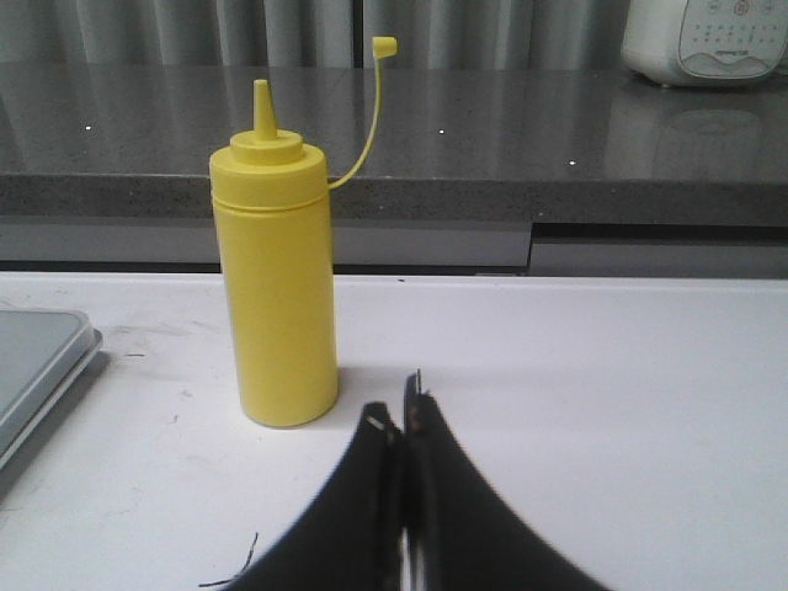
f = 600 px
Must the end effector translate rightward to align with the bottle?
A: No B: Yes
A: No
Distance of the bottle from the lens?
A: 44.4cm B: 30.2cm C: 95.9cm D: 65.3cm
B: 30.2cm
